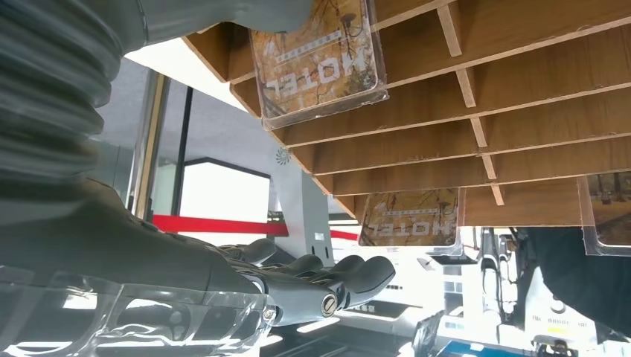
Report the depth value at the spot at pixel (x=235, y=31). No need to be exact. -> The depth of the spot at pixel (x=235, y=31) is 14 centimetres.
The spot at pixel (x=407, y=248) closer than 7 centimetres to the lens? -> no
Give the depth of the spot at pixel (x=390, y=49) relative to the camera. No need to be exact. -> The estimated depth of the spot at pixel (x=390, y=49) from the camera is 12 centimetres.
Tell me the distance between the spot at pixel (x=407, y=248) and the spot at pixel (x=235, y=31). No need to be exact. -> Taking depth into account, the spot at pixel (x=407, y=248) and the spot at pixel (x=235, y=31) are 12 centimetres apart.
